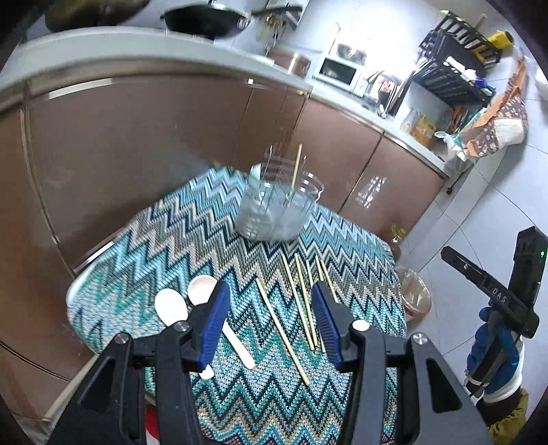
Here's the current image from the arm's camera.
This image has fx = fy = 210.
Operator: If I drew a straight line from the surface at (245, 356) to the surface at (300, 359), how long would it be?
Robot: 8.3 cm
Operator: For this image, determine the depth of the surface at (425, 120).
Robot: 107.0 cm
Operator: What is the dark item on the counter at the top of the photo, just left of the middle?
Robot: A black pan
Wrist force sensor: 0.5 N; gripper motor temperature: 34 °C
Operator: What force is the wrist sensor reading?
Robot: The wrist sensor is reading 0.5 N.
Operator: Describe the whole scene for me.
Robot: This is a kitchen seen from above a table with a zigzag-patterned cover, where spoons, thin wooden sticks and a see-through basket are laid out. Behind it are brown cabinets and a pale counter with pans and other kitchen items. Black gripper parts reach in from the bottom, and another black device is at the right edge.
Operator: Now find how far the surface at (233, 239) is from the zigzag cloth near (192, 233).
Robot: 8.1 cm
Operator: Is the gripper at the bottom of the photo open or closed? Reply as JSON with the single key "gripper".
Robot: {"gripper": "open"}
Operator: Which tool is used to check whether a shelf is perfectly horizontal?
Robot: A spirit level
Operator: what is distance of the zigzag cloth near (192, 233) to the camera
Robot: 38.0 cm
